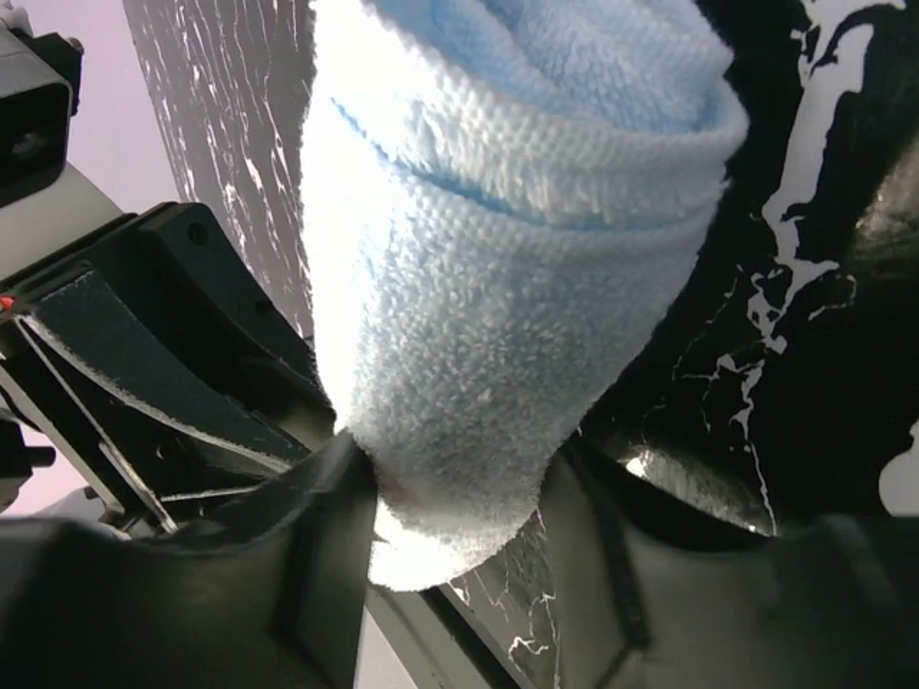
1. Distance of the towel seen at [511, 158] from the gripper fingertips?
about 93 mm
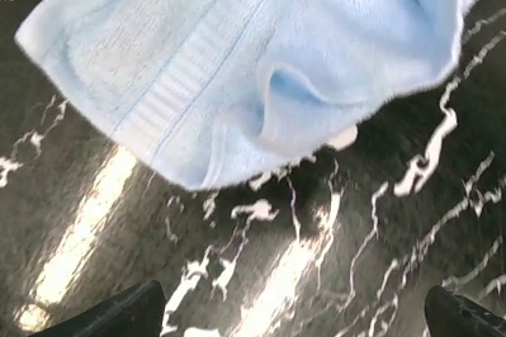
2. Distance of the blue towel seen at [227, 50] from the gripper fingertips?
about 140 mm
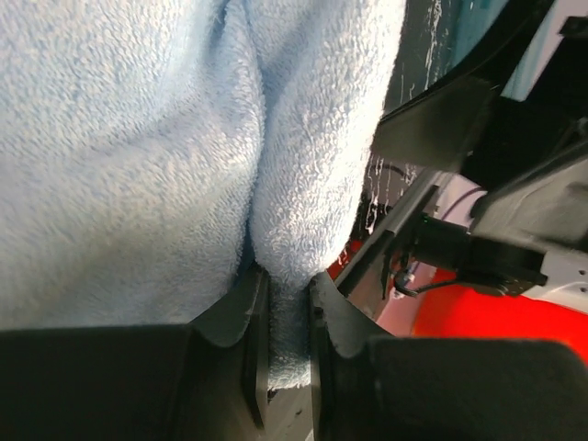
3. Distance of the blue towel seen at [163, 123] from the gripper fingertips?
about 76 mm
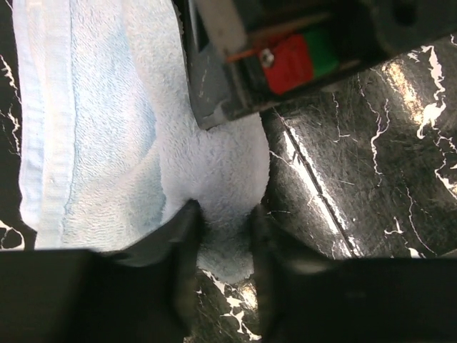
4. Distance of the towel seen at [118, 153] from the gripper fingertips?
about 73 mm
